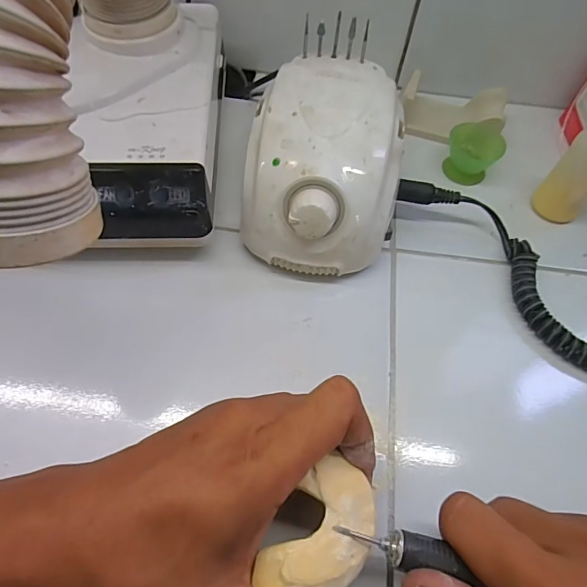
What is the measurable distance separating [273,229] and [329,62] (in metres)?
0.129

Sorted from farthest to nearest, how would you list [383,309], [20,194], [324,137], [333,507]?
1. [383,309]
2. [324,137]
3. [333,507]
4. [20,194]

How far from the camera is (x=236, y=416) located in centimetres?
19.2

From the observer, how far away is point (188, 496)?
0.559ft

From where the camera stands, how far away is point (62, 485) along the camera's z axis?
7.35 inches

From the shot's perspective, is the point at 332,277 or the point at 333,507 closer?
the point at 333,507

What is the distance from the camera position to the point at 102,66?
0.962 feet

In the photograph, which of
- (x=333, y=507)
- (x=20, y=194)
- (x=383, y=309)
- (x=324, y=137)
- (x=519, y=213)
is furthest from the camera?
(x=519, y=213)

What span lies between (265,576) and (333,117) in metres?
0.248

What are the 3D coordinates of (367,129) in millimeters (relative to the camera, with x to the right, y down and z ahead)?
(47, -103, 267)

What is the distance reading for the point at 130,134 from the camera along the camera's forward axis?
0.884 ft

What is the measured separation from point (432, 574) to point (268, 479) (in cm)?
7.7

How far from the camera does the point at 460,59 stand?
1.396ft

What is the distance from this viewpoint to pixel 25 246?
0.528ft

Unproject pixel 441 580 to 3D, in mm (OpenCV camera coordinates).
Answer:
(59, 115, 171)

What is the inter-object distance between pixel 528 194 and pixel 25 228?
34.8cm

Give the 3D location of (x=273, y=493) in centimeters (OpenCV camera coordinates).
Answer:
(-0.8, 8.0, 17.0)

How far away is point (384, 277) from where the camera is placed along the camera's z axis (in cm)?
30.3

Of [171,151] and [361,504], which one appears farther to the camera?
[171,151]

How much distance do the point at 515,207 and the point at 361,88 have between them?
6.29 inches

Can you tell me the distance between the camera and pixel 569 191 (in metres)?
0.307

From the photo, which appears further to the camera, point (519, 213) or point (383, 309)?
point (519, 213)

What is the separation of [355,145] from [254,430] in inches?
7.01
